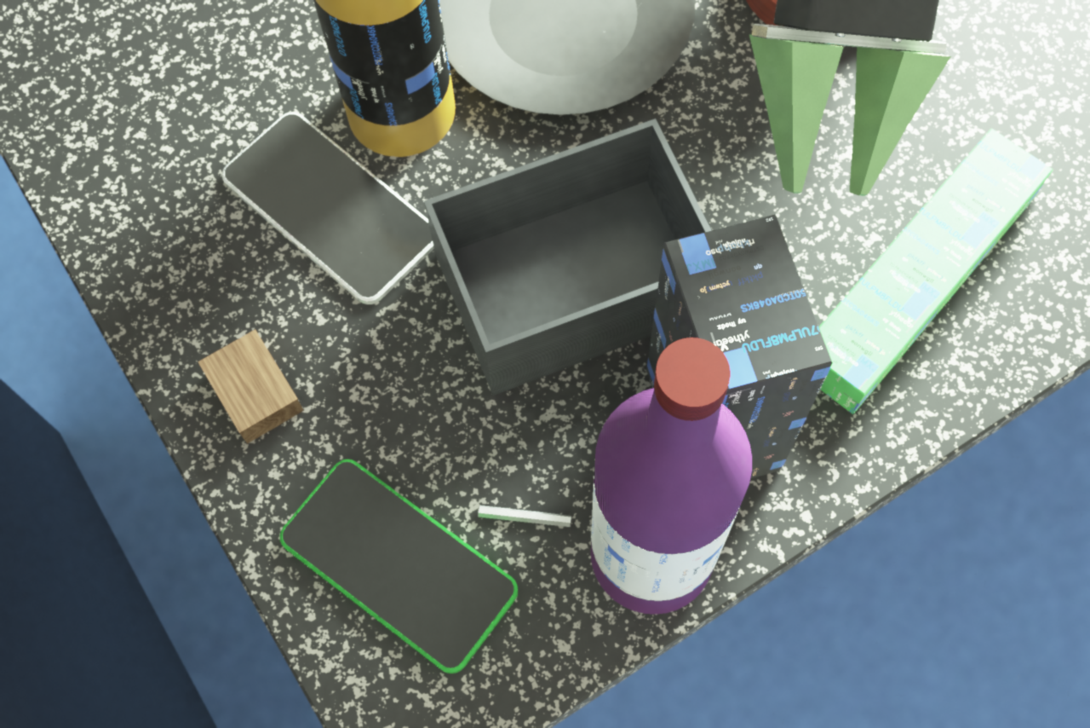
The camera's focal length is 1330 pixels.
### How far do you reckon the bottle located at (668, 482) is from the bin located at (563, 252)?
31.8 cm.

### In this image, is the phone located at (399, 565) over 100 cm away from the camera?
No.

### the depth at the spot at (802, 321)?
67.3 cm.

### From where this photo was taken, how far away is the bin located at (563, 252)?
88.9 cm.

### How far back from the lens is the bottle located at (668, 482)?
60.2 cm.

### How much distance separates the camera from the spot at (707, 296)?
67.9 cm.

